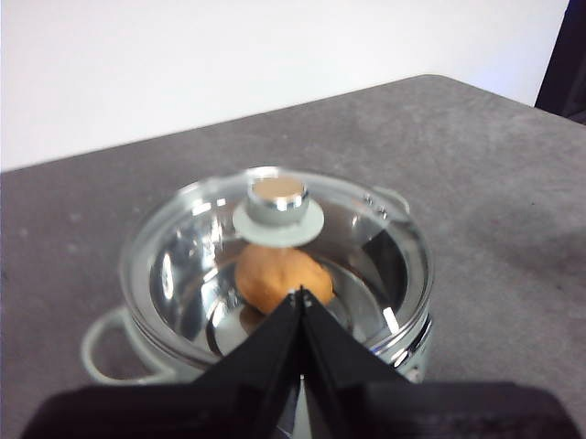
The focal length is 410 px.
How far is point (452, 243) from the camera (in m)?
0.550
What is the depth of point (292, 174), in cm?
41.5
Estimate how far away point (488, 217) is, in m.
0.600
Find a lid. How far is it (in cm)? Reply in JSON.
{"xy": [184, 270], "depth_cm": 37.8}
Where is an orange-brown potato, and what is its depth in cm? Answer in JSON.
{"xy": [269, 272], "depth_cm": 36.6}
